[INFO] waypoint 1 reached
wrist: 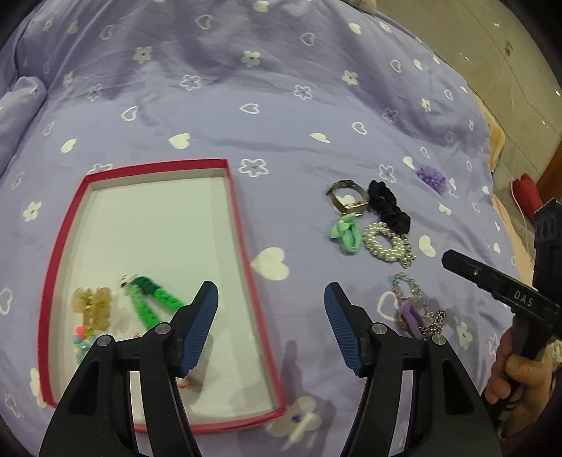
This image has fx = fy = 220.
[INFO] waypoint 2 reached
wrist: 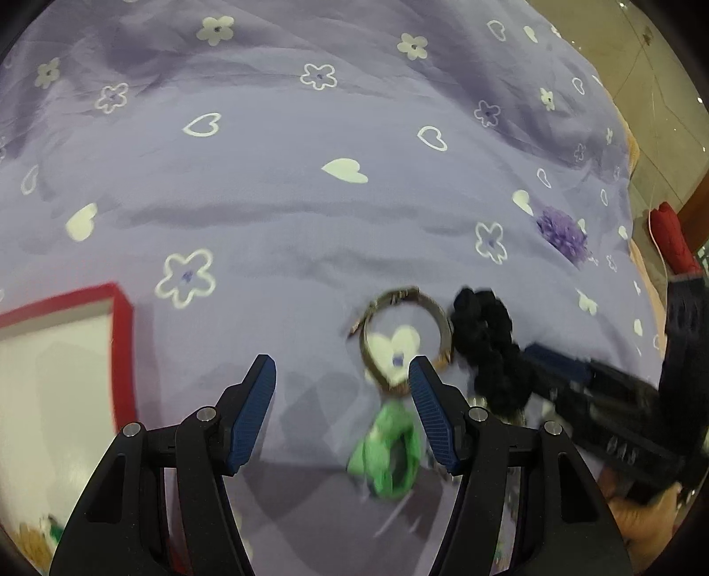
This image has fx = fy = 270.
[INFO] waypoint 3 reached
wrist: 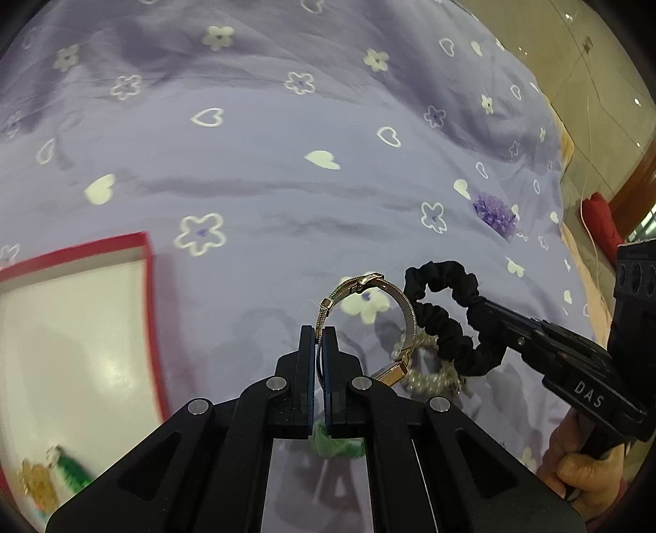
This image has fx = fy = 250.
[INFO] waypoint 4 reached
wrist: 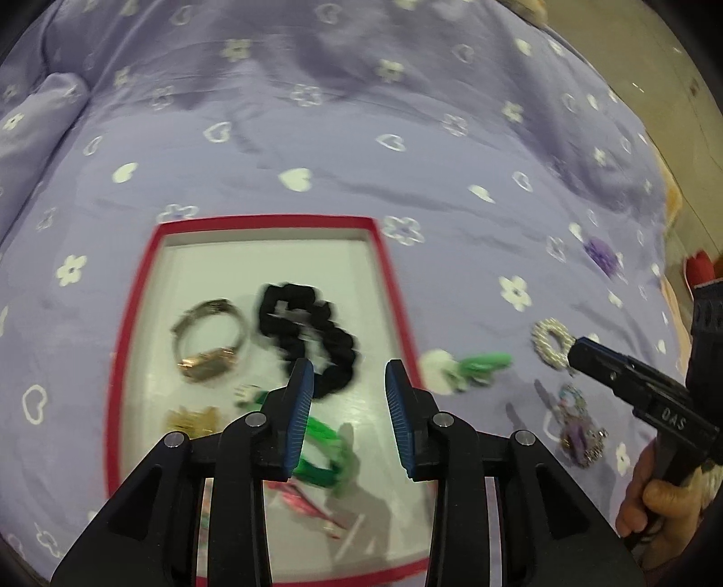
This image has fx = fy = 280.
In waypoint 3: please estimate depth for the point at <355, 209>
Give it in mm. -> Approx. 235 mm
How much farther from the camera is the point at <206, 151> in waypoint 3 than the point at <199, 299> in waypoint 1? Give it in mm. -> 124 mm
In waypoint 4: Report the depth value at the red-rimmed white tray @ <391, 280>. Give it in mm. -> Approx. 222 mm
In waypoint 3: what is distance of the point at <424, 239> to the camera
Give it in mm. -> Approx. 246 mm
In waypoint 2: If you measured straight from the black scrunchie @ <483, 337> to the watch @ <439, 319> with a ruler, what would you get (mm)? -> Approx. 32 mm
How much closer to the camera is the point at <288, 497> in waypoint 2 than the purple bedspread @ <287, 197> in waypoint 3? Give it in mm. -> 116 mm
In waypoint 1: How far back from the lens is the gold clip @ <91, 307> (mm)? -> Approx. 132 mm
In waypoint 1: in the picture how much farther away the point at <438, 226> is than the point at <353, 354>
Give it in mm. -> Approx. 229 mm
